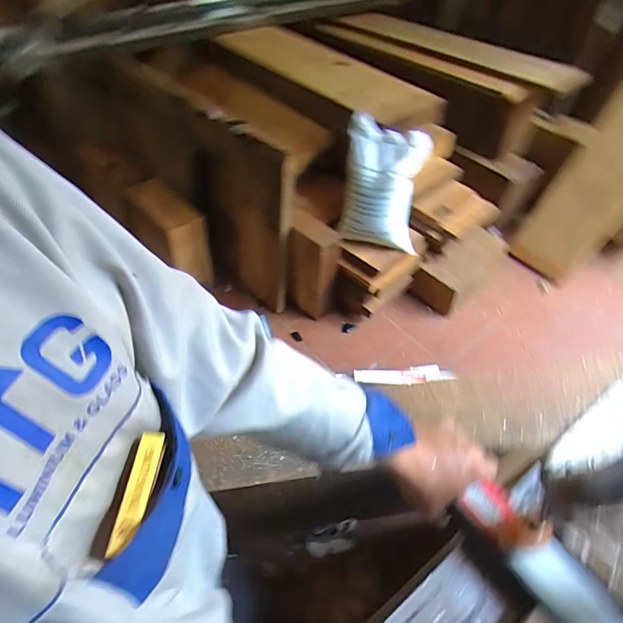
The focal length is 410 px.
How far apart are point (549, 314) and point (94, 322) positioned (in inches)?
89.45

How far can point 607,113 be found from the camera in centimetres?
189.8

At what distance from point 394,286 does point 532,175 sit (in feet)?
3.351

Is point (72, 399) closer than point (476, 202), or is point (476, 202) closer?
point (72, 399)

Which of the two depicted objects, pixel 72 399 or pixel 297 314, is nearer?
pixel 72 399

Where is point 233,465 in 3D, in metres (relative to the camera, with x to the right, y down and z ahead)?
(-0.175, 0.345, 0.910)

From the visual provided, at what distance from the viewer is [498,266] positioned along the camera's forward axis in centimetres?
198.9

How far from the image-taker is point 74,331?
20.0 cm

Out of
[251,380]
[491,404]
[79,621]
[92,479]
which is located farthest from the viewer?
[491,404]

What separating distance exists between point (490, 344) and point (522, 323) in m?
0.304

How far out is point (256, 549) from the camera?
131.0 cm

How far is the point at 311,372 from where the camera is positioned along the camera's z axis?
41.8 centimetres

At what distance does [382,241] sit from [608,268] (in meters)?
1.270

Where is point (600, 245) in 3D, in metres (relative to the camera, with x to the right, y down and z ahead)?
(1.439, -0.330, 2.023)

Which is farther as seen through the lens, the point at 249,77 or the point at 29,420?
the point at 249,77

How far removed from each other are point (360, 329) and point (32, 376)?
1749mm

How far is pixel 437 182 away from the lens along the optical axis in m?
1.628

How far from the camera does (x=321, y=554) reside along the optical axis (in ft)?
4.243

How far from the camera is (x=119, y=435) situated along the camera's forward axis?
22.4 centimetres

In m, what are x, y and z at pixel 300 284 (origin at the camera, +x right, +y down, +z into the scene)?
(-0.050, -0.119, 1.797)

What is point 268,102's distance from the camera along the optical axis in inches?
79.29

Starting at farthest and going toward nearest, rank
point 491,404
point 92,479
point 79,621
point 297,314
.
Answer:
point 297,314
point 491,404
point 92,479
point 79,621

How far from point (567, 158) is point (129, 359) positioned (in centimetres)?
238.3
